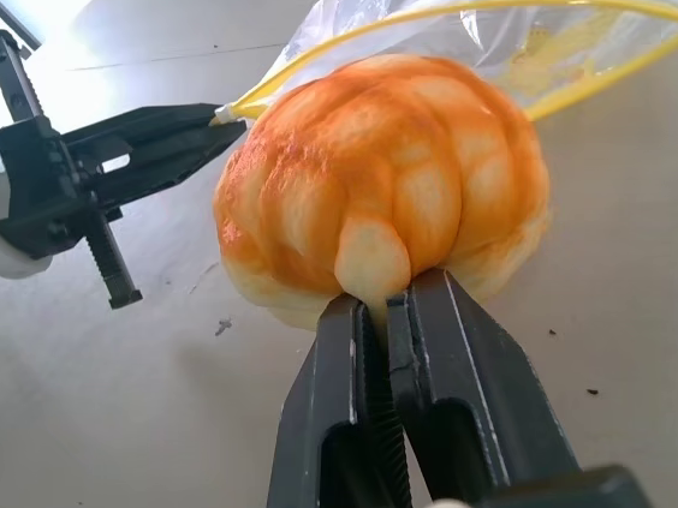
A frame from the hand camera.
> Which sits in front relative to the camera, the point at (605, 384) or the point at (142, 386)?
The point at (605, 384).
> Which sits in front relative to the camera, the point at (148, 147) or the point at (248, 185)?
The point at (248, 185).
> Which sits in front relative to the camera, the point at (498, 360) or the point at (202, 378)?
The point at (498, 360).
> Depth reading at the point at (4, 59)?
About 0.175 meters from the camera.
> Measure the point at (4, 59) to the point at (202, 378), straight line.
Roughly 0.151 meters in a straight line.
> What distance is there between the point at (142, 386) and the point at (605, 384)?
approx 0.200 meters
